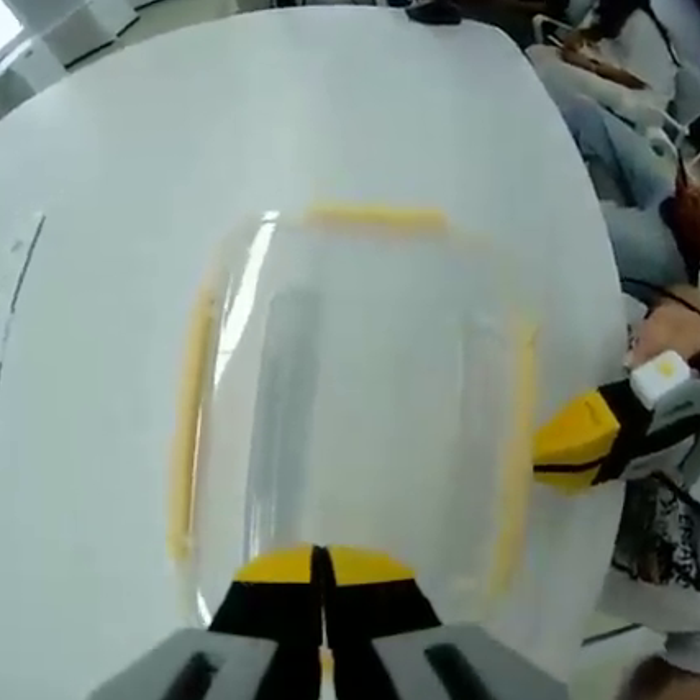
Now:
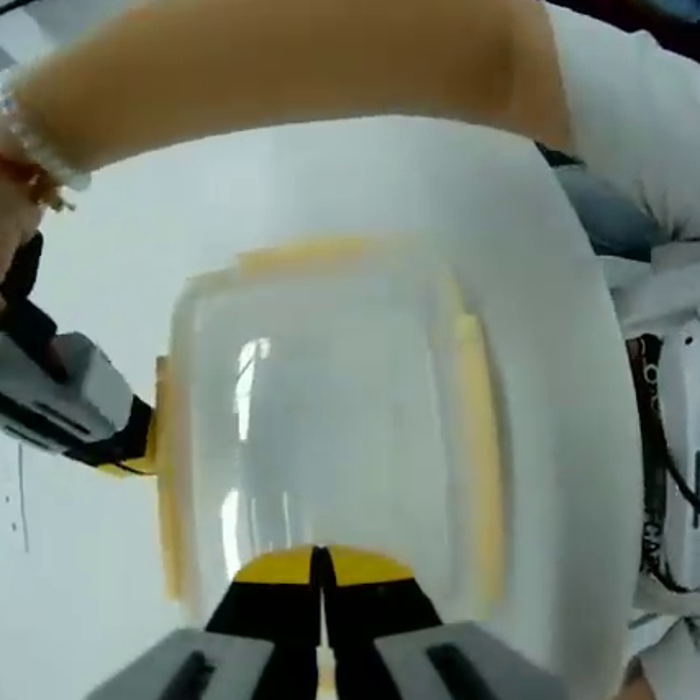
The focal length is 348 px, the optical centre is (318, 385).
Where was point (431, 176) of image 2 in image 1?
[500, 179]
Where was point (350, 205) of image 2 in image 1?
[418, 185]
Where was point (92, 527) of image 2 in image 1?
[83, 460]
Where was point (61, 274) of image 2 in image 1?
[89, 187]
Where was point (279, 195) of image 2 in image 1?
[348, 156]
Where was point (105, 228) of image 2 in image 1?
[148, 148]
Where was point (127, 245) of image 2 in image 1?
[171, 169]
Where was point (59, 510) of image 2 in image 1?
[47, 437]
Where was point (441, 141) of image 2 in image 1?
[513, 149]
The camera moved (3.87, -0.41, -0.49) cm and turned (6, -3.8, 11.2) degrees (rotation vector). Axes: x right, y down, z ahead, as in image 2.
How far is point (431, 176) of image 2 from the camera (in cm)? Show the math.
Same point in image 1: (500, 179)
Lens distortion: too large to triangulate
Depth ≈ 23.5 cm
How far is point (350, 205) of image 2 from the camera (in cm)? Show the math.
Same point in image 1: (418, 185)
Lens distortion: too large to triangulate
Depth ≈ 24.3 cm
